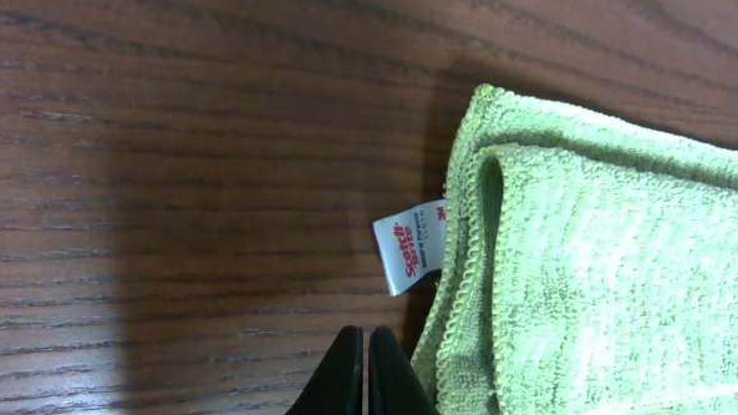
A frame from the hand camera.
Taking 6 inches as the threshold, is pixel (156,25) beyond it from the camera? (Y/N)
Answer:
N
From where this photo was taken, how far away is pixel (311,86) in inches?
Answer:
4.3 inches
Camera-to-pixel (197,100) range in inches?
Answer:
3.9 inches
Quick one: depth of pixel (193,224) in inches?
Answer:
4.0 inches
